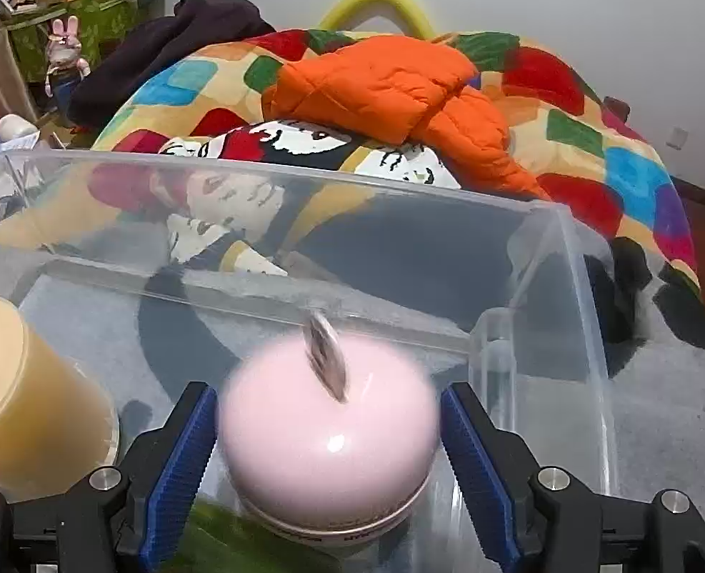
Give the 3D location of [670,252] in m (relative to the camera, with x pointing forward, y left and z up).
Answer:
(0.433, -0.386, 0.040)

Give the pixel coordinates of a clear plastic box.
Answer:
(262, 180)

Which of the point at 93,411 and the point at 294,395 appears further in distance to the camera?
the point at 93,411

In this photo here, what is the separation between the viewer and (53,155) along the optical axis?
15.6cm

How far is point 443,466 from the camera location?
0.520ft

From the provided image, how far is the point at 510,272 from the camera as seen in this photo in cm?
16.6

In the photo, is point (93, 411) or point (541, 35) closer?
point (93, 411)

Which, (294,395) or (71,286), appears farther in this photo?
(71,286)

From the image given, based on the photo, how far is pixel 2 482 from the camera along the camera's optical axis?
9.7cm

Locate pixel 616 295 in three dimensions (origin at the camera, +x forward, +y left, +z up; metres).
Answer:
(0.364, -0.250, -0.009)

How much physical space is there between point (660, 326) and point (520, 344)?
25.2 cm

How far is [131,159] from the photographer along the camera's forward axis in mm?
153

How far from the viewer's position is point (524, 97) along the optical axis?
0.637 metres

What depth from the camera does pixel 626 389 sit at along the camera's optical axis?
0.582 feet

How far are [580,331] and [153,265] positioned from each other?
184 mm

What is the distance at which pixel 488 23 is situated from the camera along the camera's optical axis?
1339 mm

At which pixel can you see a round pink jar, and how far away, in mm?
(326,451), 96 mm

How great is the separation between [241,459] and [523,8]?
167.9 cm

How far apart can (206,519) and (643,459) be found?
174 mm
